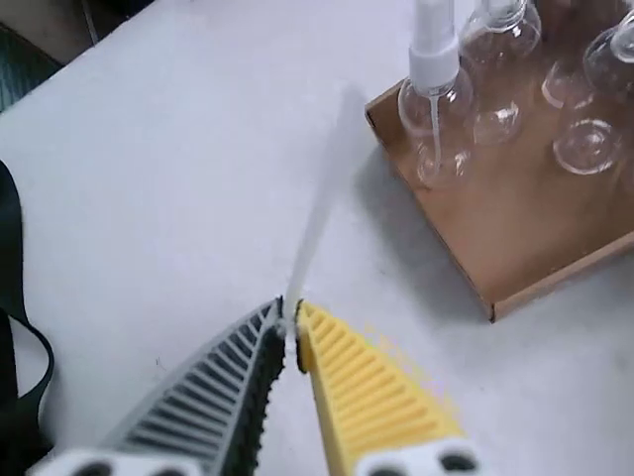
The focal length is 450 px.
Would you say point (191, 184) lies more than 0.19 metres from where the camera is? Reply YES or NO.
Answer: YES
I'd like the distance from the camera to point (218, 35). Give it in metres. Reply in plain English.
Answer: In this image, the depth of point (218, 35) is roughly 0.430 metres.
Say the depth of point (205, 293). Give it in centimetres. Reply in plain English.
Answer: Along the camera's viewing axis, point (205, 293) is 36.1 centimetres out.
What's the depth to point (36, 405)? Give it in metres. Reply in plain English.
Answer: Point (36, 405) is at a depth of 0.364 metres.
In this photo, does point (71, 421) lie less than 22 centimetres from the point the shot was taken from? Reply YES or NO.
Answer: NO
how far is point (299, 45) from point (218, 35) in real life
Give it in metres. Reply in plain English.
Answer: Going straight from point (218, 35) to point (299, 45) covers 0.090 metres.
